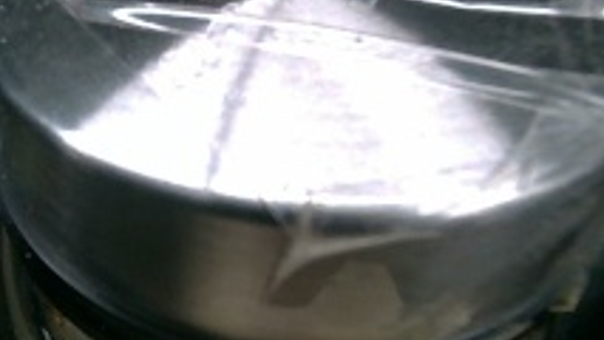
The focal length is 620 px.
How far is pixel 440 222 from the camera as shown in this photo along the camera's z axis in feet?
0.171

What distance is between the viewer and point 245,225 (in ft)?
0.162

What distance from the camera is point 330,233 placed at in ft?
0.166

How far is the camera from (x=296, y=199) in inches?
1.96

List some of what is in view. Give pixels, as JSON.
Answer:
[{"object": "silver lid", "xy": [296, 131]}]

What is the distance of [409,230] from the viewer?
0.052 m

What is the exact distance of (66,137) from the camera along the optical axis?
0.166 ft

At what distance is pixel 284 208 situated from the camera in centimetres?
4.9
